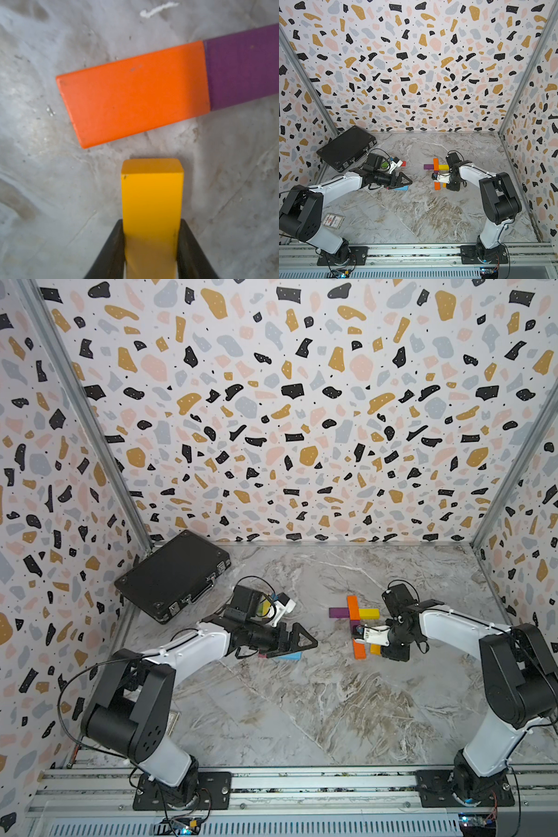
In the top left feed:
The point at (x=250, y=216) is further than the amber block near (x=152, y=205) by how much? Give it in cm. 3.6 cm.
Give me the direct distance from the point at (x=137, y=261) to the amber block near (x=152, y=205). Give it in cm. Somewhere around 3.4 cm.
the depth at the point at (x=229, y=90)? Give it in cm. Its depth is about 6.8 cm.
